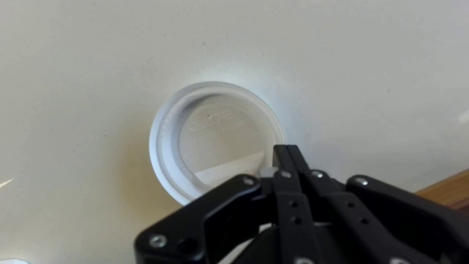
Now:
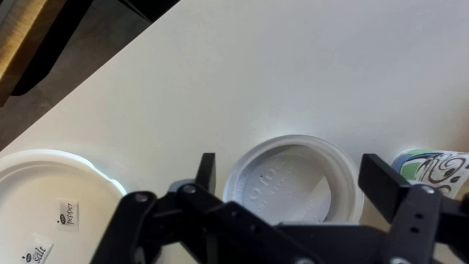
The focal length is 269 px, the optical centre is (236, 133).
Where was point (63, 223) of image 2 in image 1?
out of view
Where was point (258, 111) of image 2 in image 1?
out of view
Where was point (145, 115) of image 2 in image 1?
out of view
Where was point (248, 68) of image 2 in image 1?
out of view
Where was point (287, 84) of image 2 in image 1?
[22, 200]
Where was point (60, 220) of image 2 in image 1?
out of view
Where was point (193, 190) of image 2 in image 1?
on the gripper
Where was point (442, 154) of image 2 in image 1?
out of view
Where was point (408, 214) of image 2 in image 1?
on the gripper
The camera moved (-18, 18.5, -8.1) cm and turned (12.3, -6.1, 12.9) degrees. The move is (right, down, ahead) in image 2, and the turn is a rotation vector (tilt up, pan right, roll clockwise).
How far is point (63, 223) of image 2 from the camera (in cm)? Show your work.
Match in image 1: out of view, so can't triangulate
Depth ≈ 31.7 cm
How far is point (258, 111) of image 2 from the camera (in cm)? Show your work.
Match in image 1: out of view, so can't triangulate
Depth ≈ 29.4 cm
